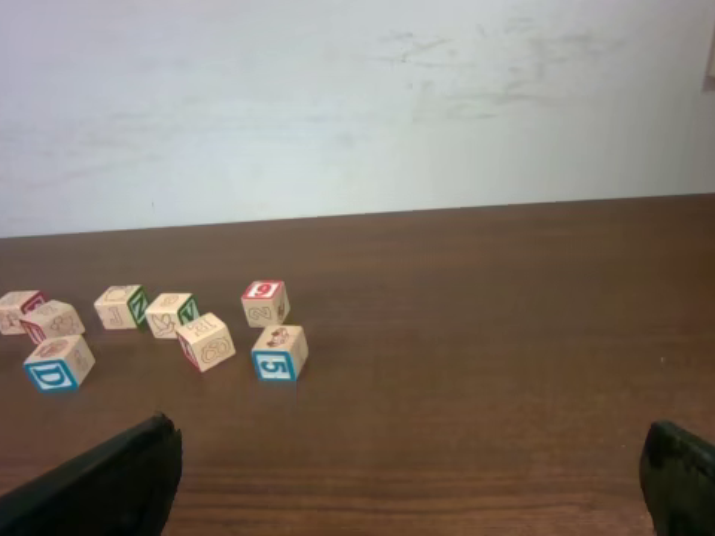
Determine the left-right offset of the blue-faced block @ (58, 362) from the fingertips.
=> 26.7 centimeters left.
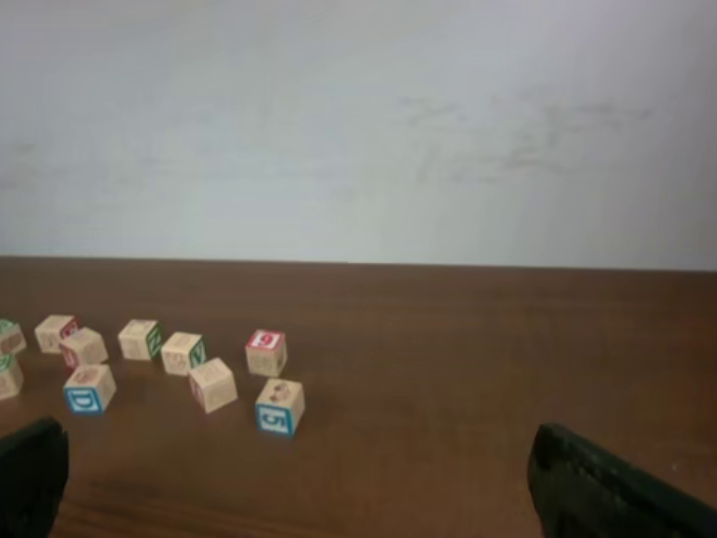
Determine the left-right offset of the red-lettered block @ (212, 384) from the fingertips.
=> 7.2 centimeters left.
